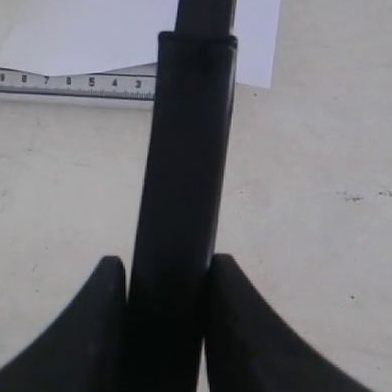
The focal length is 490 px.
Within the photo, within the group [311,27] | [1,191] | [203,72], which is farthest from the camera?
[1,191]

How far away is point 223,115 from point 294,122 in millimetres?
116

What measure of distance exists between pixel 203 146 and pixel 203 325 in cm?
4.3

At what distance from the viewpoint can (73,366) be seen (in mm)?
74

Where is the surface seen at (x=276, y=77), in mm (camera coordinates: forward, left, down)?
(232, -38, -56)

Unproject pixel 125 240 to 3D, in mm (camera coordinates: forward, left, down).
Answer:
(251, 36, 22)

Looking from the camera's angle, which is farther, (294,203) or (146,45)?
(294,203)

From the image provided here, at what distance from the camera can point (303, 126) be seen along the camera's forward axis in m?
0.233

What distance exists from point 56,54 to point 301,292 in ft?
0.511

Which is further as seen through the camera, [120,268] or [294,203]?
[294,203]

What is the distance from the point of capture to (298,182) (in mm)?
236

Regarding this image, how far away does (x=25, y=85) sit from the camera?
21.0cm

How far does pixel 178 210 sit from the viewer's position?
0.397 ft

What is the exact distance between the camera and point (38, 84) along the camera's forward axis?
209mm

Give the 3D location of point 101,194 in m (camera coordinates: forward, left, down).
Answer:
(0.249, 0.048, 0.000)

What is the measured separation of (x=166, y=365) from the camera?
11.7 cm

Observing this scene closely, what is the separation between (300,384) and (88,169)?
0.193 meters

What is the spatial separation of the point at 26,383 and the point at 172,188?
0.203 feet

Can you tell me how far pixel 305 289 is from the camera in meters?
0.242

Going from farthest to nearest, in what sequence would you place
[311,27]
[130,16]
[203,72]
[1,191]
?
1. [1,191]
2. [311,27]
3. [130,16]
4. [203,72]

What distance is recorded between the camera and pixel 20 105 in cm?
25.0

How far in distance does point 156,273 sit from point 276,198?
0.427ft

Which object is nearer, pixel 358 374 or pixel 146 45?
pixel 146 45
